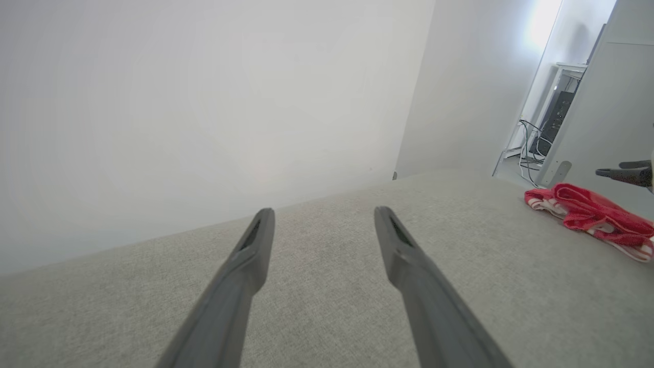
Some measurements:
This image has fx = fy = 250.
Need depth of the spot at pixel 567,278 from the camera. Answer in millimeters. 249 mm
Give me the range from the camera to the spot at pixel 486,251. Answer in millimeters. 277 mm
Measure the spot at pixel 583,339 to the spot at pixel 174,211, straight line. Answer in millimeters. 504 mm
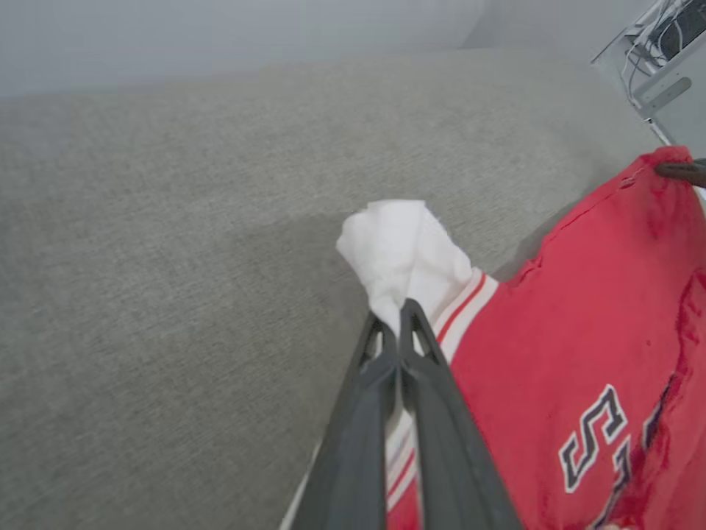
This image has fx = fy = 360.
Need depth of the spot at pixel 290,210 from the camera. Answer in millimeters. 210 mm
Give me the range from the camera to the spot at pixel 25,37. Answer in millimeters. 272 mm
Measure the spot at pixel 34,454 to the spot at pixel 209,330, straight line. Answer in millimeters. 71 mm
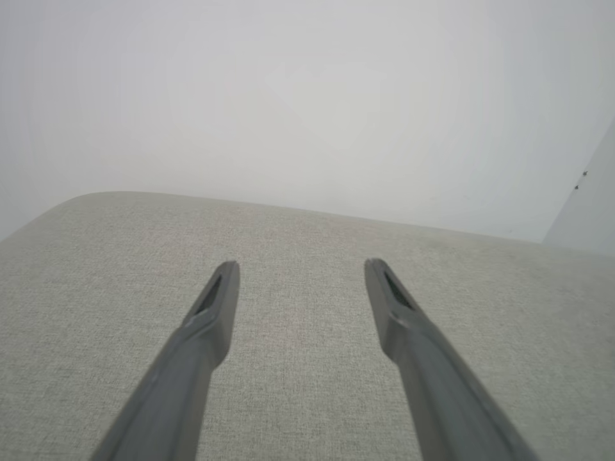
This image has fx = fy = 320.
Need depth of the spot at pixel 357,234 from the camera. Answer in millimeters. 469 mm
Give me the range from the camera to the spot at pixel 42,406. Answer in millimeters. 202 mm
Measure the spot at pixel 275,173 to the spot at pixel 357,234, straight line. Answer in millimeters. 290 mm
